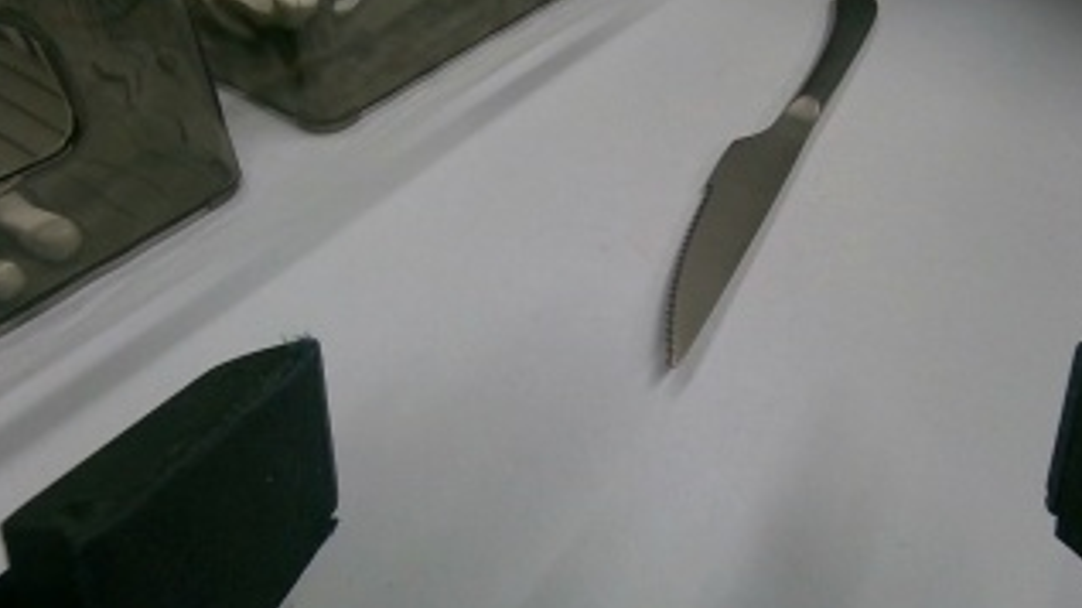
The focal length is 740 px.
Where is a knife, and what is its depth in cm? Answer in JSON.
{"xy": [752, 172], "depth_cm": 23.0}
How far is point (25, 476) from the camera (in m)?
0.142
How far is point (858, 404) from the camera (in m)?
0.175
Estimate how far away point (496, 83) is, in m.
0.248
